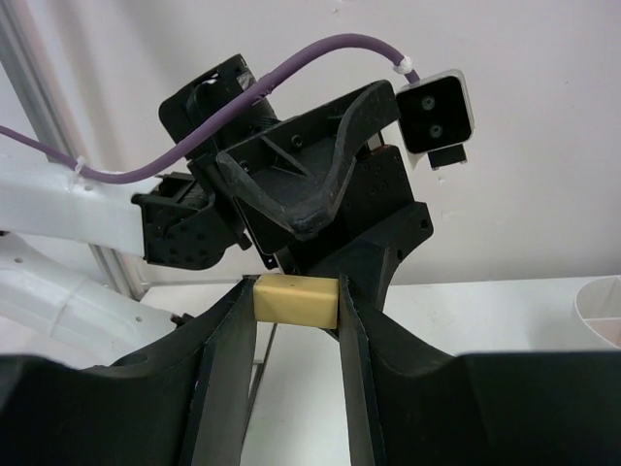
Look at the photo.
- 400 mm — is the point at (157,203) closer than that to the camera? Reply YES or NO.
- YES
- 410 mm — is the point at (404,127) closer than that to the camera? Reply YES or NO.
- YES
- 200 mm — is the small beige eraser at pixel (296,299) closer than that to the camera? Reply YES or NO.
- YES
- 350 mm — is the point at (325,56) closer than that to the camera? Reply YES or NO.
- NO
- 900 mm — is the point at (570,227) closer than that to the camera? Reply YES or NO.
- YES
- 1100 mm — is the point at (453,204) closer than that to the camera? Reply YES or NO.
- YES
